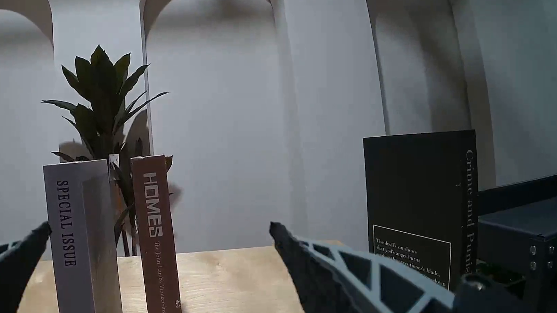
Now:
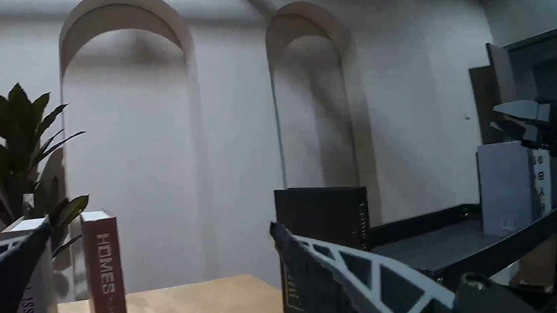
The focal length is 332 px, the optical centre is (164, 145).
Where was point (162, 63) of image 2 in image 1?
[249, 17]
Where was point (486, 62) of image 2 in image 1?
out of view
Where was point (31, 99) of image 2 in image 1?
[113, 61]
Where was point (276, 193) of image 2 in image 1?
[365, 142]
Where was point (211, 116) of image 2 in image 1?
[303, 72]
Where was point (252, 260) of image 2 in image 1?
[346, 230]
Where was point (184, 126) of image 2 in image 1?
[273, 84]
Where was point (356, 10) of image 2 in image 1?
out of view
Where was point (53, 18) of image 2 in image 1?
out of view
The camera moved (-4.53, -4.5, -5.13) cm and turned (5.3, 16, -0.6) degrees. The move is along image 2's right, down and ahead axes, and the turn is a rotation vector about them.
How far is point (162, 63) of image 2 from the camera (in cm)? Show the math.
Match in image 1: (249, 17)
Lens distortion: small
With the camera's turn undone = (249, 17) rotated by (-5.3, -16, 0.6) degrees = (154, 55)
Disparity in x = 154 - 162 = -8 px, too small to triangulate
Estimated depth ~ 213.3 cm
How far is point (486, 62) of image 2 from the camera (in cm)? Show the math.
Match in image 1: out of view, so can't triangulate
Estimated depth ~ 309.1 cm
